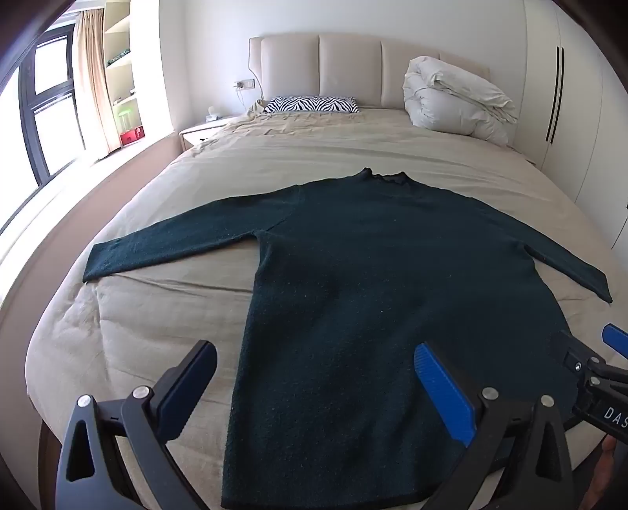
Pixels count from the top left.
What is the Euclidean distance between the folded white duvet near (x=455, y=98) and the spot at pixel (x=281, y=280)? In mm, please.
1375 mm
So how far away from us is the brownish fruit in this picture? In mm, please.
not found
what depth is the red box at
In mm, please.
1486 mm
What is the true 3D distance from the zebra pillow near (x=311, y=105) to the spot at pixel (x=411, y=305)? In mm, please.
1553 mm
